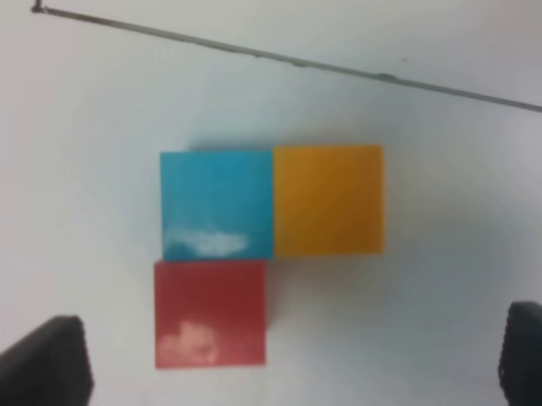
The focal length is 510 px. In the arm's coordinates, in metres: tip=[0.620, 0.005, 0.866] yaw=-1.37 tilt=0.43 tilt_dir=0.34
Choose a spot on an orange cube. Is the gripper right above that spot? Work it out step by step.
Orange cube: at (329, 200)
Where the gripper would land: (284, 279)
Error right in the picture ≈ 0.016 m
Error up in the picture ≈ 0.033 m
Picture right, in the arm's axes = (cos(yaw), sin(yaw)) = (cos(-1.37), sin(-1.37)) = (0.199, -0.980)
Picture up, in the arm's axes = (-sin(yaw), cos(yaw)) = (0.980, 0.199)
Move = error right × picture right + error up × picture up = 0.016 × (0.199, -0.980) + 0.033 × (0.980, 0.199) = (0.036, -0.009) m
Target = tip + move = (0.620, 0.005) + (0.036, -0.009) = (0.656, -0.004) m
Length of the move = √(0.036² + (-0.009)²) = 0.037 m
Lined up (within 0.02 m)? 0.037 ≥ 0.02, so no
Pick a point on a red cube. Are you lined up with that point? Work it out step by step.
Red cube: at (210, 314)
Where the gripper would land: (284, 279)
Error right in the picture ≈ -0.026 m
Error up in the picture ≈ -0.007 m
Picture right, in the arm's axes = (cos(yaw), sin(yaw)) = (cos(-1.37), sin(-1.37)) = (0.199, -0.980)
Picture up, in the arm's axes = (-sin(yaw), cos(yaw)) = (0.980, 0.199)
Move = error right × picture right + error up × picture up = -0.026 × (0.199, -0.980) + (-0.007) × (0.980, 0.199) = (-0.012, 0.024) m
Target = tip + move = (0.620, 0.005) + (-0.012, 0.024) = (0.608, 0.029) m
Length of the move = √((-0.012)² + 0.024²) = 0.027 m
Lined up (within 0.02 m)? 0.027 ≥ 0.02, so no
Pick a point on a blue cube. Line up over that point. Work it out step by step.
Blue cube: at (218, 205)
Where the gripper would land: (284, 279)
Error right in the picture ≈ -0.023 m
Error up in the picture ≈ 0.030 m
Picture right, in the arm's axes = (cos(yaw), sin(yaw)) = (cos(-1.37), sin(-1.37)) = (0.199, -0.980)
Picture up, in the arm's axes = (-sin(yaw), cos(yaw)) = (0.980, 0.199)
Move = error right × picture right + error up × picture up = -0.023 × (0.199, -0.980) + 0.030 × (0.980, 0.199) = (0.025, 0.029) m
Target = tip + move = (0.620, 0.005) + (0.025, 0.029) = (0.645, 0.034) m
Length of the move = √(0.025² + 0.029²) = 0.038 m
Already lined up (within 0.02 m)? 0.038 ≥ 0.02, so no
